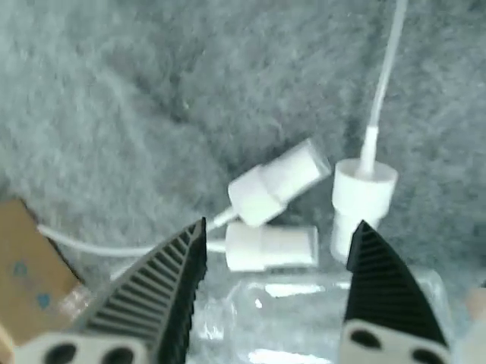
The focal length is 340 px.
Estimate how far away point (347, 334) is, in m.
0.07
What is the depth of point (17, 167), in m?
0.21
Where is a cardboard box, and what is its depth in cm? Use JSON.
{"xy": [36, 278], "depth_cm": 20.8}
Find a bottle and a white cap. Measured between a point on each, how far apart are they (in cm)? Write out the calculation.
Bottle: at (274, 318), depth ≈ 19.0 cm
White cap: at (360, 197), depth ≈ 13.1 cm
Offset across the image ≈ 7.5 cm
Depth offset = 19.0 - 13.1 = 5.9 cm
Distance = √(offset across the image² + depth offset²) = √(7.5² + 5.9²) = 9.5 cm
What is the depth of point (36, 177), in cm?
20.7
